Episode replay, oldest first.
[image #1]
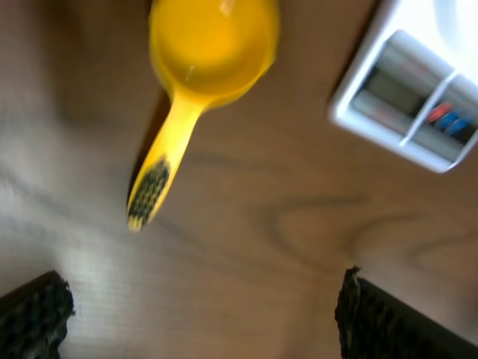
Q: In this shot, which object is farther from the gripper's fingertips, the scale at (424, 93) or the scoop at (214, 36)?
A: The scale
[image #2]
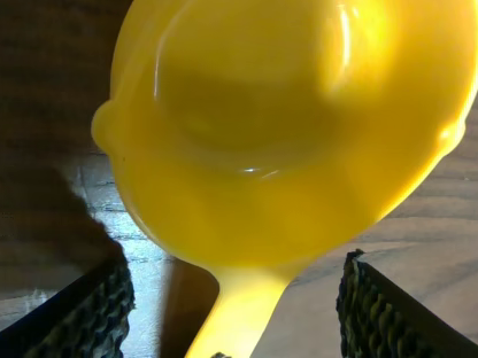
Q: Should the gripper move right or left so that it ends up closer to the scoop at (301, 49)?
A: Right
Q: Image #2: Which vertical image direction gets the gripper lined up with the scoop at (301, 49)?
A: Up
